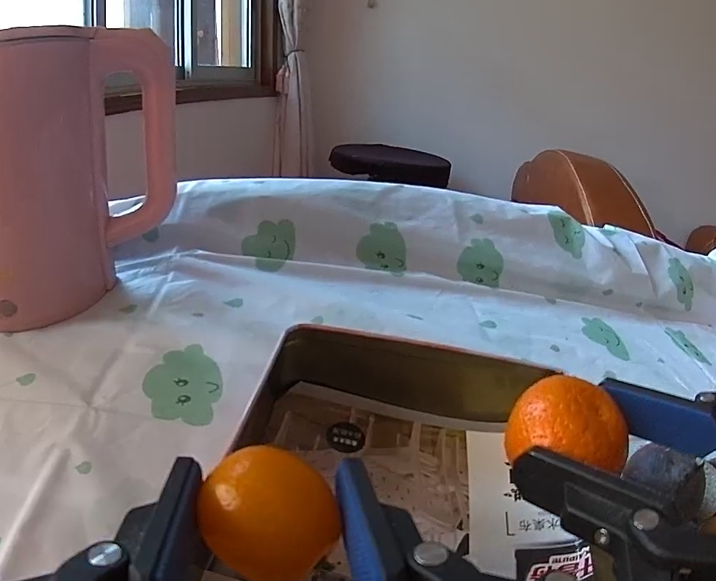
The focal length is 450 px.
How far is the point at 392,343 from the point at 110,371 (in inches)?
6.22

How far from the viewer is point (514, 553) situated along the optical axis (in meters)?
0.154

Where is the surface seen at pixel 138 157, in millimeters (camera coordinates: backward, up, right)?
(-1285, 463, -692)

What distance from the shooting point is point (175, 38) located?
4.852 ft

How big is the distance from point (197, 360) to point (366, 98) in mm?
2420

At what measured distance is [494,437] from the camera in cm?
21.7

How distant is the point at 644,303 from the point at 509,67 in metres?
2.201

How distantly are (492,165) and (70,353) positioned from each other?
2473mm

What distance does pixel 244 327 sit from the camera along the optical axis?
282mm

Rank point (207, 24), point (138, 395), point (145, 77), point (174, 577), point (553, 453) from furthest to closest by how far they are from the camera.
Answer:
point (207, 24) > point (145, 77) > point (138, 395) > point (553, 453) > point (174, 577)

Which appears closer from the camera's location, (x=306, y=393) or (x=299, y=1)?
(x=306, y=393)

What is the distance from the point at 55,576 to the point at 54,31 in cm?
29.6

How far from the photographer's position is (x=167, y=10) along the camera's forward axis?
139.2 cm

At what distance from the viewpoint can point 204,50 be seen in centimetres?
170.6

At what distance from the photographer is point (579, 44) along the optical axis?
1.977 m

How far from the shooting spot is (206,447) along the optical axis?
0.613 ft

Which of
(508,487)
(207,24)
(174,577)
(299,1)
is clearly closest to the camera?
(174,577)

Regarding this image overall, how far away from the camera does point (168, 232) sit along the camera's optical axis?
0.360m

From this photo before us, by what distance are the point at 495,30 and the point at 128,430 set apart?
8.492ft

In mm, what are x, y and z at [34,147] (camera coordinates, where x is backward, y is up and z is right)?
(-221, 104, -200)

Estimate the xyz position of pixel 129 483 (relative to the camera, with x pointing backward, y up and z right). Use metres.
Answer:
(-0.158, -0.082, -0.096)

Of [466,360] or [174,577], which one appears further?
[466,360]

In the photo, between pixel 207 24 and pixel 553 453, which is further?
pixel 207 24
